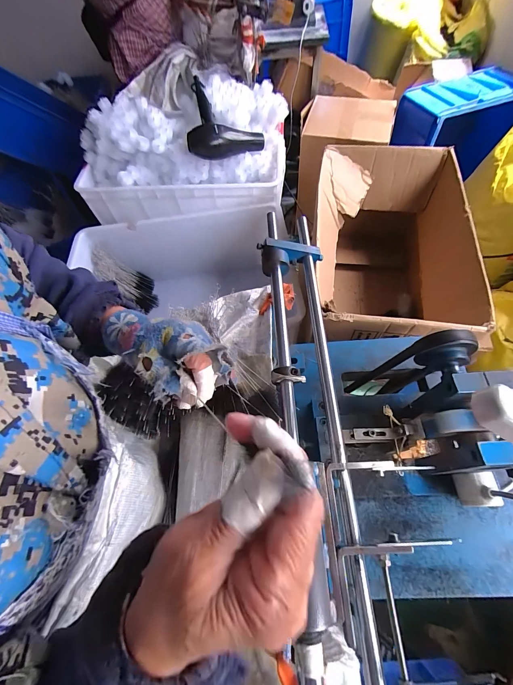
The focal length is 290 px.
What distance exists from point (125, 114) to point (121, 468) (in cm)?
101.5

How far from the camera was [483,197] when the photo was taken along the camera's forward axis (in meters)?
0.85

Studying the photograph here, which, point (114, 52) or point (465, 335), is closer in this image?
point (465, 335)

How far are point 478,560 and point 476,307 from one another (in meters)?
0.41

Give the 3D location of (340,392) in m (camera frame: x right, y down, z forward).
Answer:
(0.126, 0.075, 0.438)

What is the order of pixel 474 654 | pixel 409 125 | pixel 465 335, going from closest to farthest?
pixel 465 335 < pixel 474 654 < pixel 409 125

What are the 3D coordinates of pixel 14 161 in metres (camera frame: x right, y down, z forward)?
(-1.061, -0.794, 1.284)

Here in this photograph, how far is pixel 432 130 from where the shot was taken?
98.7 centimetres

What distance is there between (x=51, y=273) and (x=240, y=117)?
843mm

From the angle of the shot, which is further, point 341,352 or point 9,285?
point 341,352

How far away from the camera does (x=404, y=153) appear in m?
0.75

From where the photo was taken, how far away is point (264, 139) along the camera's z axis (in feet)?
2.97

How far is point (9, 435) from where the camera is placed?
0.18m

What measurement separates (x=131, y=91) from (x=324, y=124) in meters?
0.70

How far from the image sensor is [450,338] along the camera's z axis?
12.68 inches

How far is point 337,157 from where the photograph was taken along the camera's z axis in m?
0.76

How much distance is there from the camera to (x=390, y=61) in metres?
1.67

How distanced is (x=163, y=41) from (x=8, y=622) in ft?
5.12

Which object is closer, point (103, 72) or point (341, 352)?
point (341, 352)

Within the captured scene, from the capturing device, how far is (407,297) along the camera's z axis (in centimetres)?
84.5

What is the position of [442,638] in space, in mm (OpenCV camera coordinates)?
(488, 776, 770)

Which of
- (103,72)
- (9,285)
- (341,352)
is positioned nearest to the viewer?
(9,285)

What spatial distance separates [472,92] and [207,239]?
1010 mm
